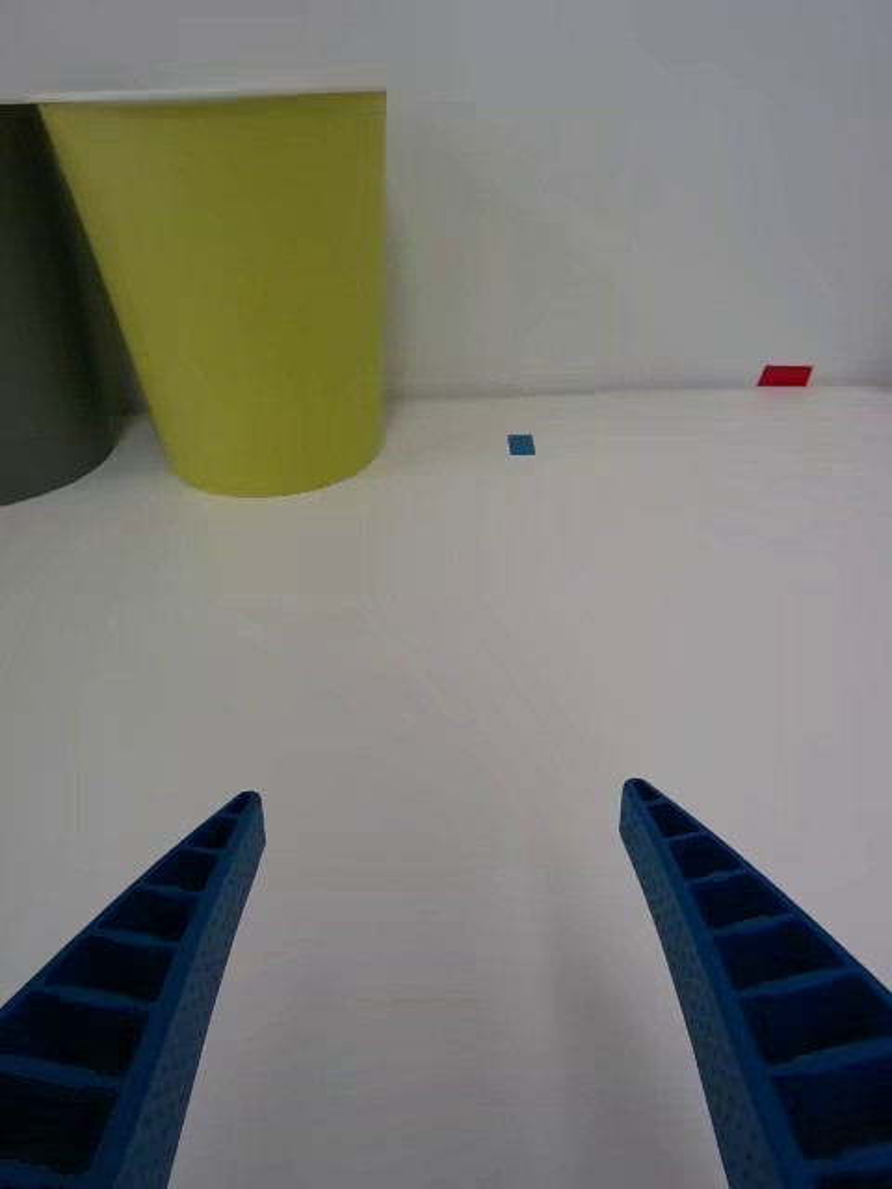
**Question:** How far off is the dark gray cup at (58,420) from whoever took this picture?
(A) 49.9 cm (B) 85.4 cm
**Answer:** (A) 49.9 cm

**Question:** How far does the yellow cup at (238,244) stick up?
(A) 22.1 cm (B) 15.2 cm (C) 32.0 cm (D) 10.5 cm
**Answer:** (A) 22.1 cm

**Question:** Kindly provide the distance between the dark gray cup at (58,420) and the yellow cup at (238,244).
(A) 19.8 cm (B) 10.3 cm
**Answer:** (A) 19.8 cm

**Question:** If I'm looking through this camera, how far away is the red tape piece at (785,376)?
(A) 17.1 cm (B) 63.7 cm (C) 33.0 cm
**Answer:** (B) 63.7 cm

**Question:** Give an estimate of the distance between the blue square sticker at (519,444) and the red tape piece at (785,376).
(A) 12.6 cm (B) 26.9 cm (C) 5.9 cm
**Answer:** (B) 26.9 cm

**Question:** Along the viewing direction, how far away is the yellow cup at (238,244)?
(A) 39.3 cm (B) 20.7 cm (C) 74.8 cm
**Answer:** (A) 39.3 cm

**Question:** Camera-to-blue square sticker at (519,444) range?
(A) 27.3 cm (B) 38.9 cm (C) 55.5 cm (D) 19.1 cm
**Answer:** (C) 55.5 cm

